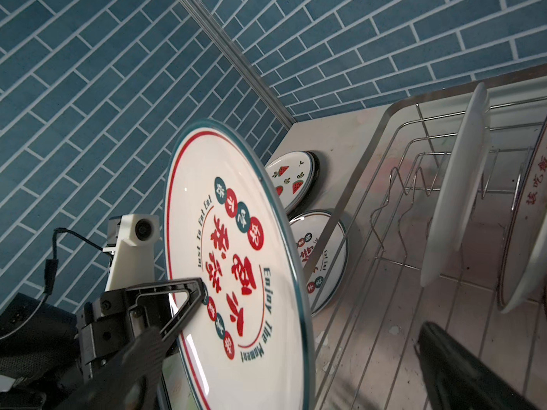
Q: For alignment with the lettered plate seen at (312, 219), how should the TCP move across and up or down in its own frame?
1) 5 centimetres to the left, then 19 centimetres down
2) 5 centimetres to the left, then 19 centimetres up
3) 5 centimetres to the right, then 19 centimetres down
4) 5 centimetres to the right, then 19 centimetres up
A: 3)
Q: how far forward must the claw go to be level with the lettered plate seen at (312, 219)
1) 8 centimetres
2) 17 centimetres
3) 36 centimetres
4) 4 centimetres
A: 3)
